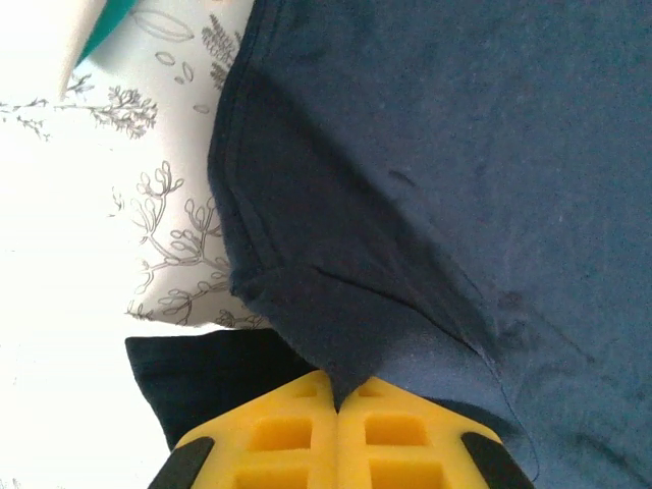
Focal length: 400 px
3D dist pixel 462,342 to pixel 426,186 (inches)	3.4
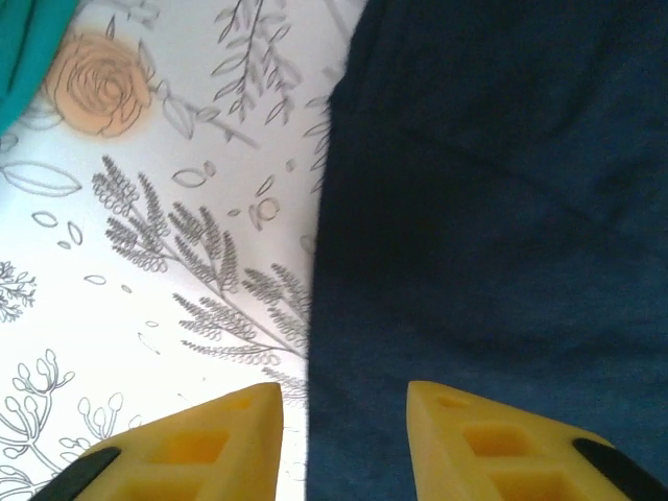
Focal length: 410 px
3D dist pixel 630,186 to pixel 426,174 (inches)	2.5
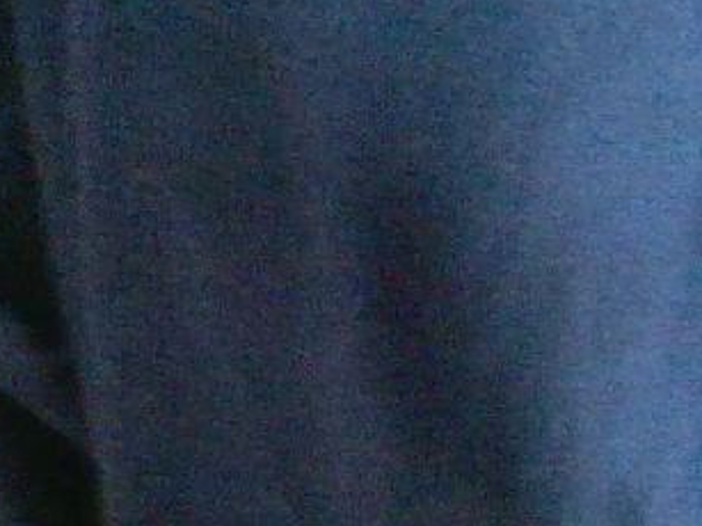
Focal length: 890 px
3D dist pixel 316,200 to pixel 403,35 (inches)	0.8
